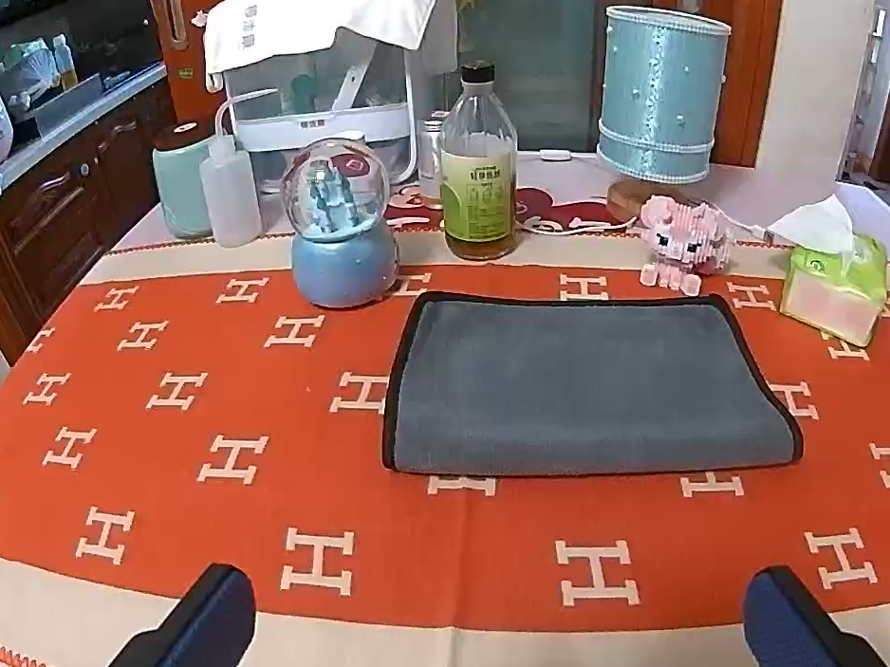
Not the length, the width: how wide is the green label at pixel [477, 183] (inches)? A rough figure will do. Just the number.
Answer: 3
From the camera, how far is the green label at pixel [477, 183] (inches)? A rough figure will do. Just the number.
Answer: 20
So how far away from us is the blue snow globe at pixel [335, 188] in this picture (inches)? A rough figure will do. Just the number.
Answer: 19
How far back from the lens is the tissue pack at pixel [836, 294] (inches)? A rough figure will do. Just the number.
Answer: 19
